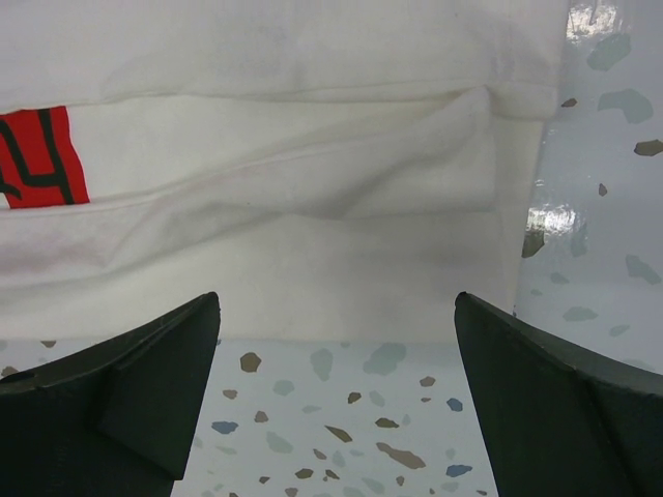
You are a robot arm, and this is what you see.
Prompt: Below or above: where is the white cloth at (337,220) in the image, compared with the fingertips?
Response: above

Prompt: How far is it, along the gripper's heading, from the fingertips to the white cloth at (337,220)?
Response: 5.4cm

